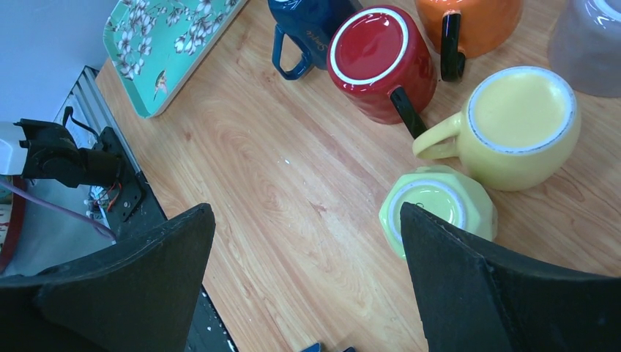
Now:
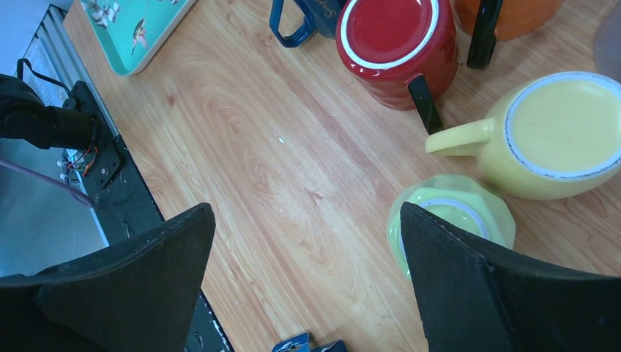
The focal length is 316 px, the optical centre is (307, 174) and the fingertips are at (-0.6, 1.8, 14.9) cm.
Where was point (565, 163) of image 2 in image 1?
[521, 140]
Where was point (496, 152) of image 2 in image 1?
[467, 141]
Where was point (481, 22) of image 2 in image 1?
[446, 41]
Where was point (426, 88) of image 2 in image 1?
[407, 99]
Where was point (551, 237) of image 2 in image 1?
[537, 224]
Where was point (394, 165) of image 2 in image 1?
[389, 173]
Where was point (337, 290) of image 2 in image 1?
[345, 297]
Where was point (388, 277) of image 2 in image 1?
[393, 279]
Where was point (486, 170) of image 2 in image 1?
[468, 165]
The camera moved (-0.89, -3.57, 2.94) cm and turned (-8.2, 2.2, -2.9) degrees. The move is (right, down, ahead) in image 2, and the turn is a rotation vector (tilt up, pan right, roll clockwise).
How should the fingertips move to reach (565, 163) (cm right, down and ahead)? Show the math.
In image 1: (521, 140)
Lens distortion: small
Without the rotation = (521, 140) rotated by (8.2, -2.2, 2.9) degrees = (511, 105)
Shift in y = 105 − 163 = -58 px
Pixels from centre = 105 − 174 = -69 px
Depth = (focal length × move down − pixels from centre × move ahead) ÷ shift = (316 × (-3.57) − (-69) × 2.94) ÷ (-58) = (-1128.12 − (-202.86)) ÷ (-58) = -925.26 ÷ (-58) = 16.0 cm
Right of the camera ≈ 13.3 cm
Down from the camera ≈ -0.6 cm
From the fingertips = (right, down, depth) − fingertips = (13.3, -0.6, 16.0) − (-0.6, 1.8, 14.9) = (13.9, -2.4, 1.1) cm
Between the fingers? no
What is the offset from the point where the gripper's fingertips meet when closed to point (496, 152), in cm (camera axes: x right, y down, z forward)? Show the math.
In image 1: (467, 141)
Lens distortion: small
Without the rotation = (467, 141) rotated by (8.2, -2.2, 2.9) degrees = (458, 103)
Shift in y = 103 − 152 = -49 px
Pixels from centre = 103 − 174 = -71 px
Depth = (focal length × move down − pixels from centre × move ahead) ÷ shift = (316 × (-3.57) − (-71) × 2.94) ÷ (-49) = (-1128.12 − (-208.74)) ÷ (-49) = -919.38 ÷ (-49) = 18.8 cm
Right of the camera ≈ 11.4 cm
Down from the camera ≈ -1.3 cm
From the fingertips = (right, down, depth) − fingertips = (11.4, -1.3, 18.8) − (-0.6, 1.8, 14.9) = (12.0, -3.1, 3.9) cm
Between the fingers? no
